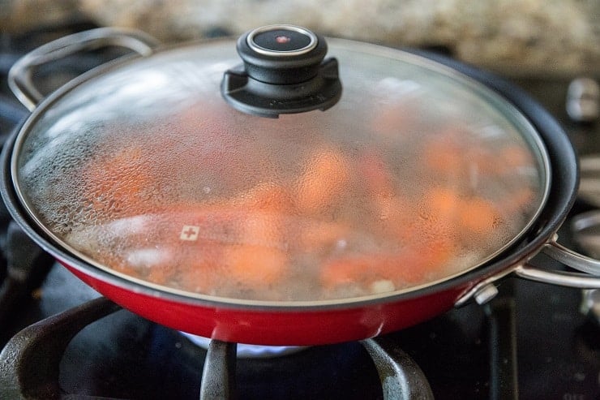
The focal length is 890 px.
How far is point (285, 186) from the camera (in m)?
0.467
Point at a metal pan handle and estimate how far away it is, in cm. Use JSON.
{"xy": [68, 49], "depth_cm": 62.7}
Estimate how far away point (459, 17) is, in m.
0.735
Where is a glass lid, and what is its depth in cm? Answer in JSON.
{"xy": [284, 173], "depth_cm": 47.1}
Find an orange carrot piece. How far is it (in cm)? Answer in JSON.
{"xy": [322, 181], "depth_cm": 46.9}
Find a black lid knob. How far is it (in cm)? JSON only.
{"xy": [282, 73], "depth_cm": 48.7}
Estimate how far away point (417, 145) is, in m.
0.497
